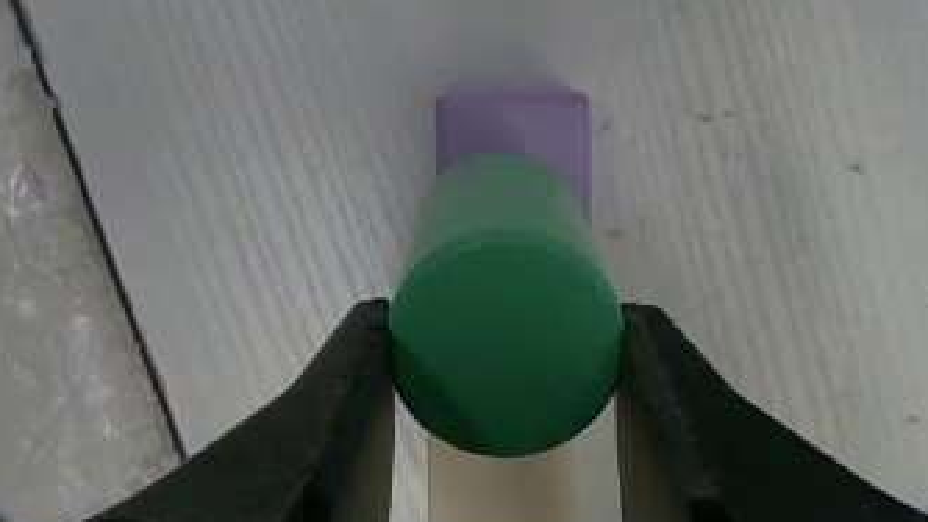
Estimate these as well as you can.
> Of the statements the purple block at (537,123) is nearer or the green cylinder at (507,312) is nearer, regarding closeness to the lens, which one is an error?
The purple block is nearer
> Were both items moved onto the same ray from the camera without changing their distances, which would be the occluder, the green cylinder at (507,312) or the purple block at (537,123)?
The green cylinder
